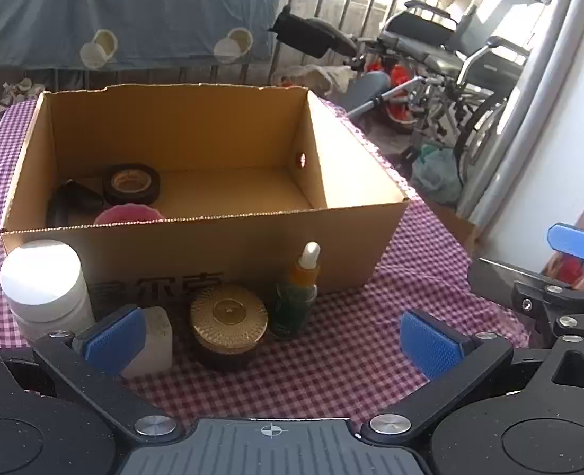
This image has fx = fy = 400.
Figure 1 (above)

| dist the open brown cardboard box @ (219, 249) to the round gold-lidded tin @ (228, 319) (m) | 0.048 |
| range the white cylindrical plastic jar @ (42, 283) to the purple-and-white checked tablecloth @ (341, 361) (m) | 0.227 |
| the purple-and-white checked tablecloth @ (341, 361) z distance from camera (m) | 0.308 |
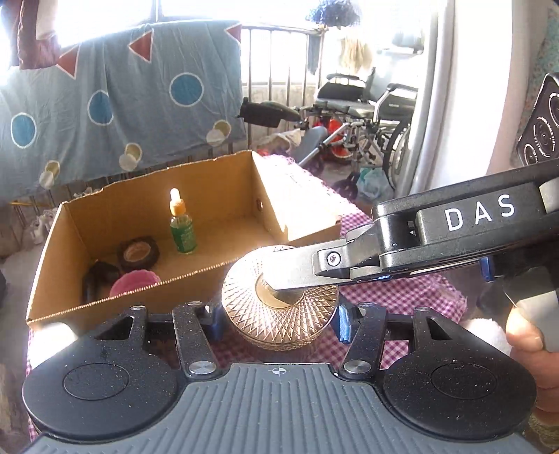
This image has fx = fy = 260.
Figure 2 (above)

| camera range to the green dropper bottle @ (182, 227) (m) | 0.323 |
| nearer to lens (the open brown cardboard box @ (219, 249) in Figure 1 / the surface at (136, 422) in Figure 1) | surface at (136, 422) in Figure 1 |
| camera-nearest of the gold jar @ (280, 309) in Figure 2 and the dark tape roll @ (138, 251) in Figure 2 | gold jar |
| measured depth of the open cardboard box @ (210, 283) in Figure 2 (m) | 0.195 |
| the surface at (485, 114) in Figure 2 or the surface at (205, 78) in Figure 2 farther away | surface at (205, 78) in Figure 2 |
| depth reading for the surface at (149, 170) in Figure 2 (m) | 1.440 |
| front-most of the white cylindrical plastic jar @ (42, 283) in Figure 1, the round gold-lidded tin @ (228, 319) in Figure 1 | white cylindrical plastic jar |
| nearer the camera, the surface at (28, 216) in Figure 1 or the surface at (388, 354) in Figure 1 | surface at (28, 216) in Figure 1 |
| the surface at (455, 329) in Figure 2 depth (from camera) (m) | 0.071 |
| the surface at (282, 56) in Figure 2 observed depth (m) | 1.439 |
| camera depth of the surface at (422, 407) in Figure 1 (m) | 0.069 |
